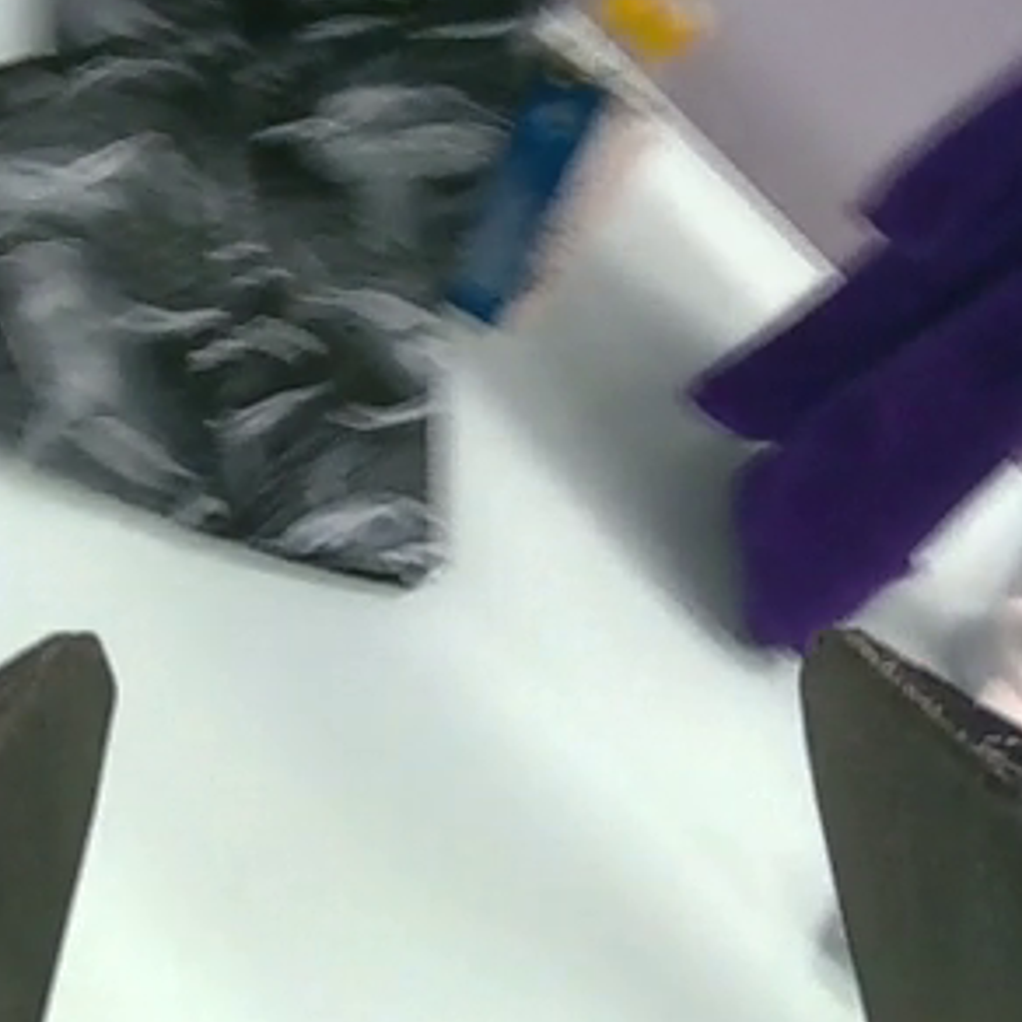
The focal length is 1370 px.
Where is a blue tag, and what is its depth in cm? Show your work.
Location: (561, 113)
Edges: (475, 318), (570, 81)
Apparent size = √((570 − 475)² + (318 − 81)²) = 255 px
Physical size ≈ 10.8 cm
Distance from the camera = focal length × physical size / apparent size = 1370 × 10.8 / 255 = 58.0 cm
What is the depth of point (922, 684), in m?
0.12
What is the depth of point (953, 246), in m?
0.44
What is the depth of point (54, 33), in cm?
55.1
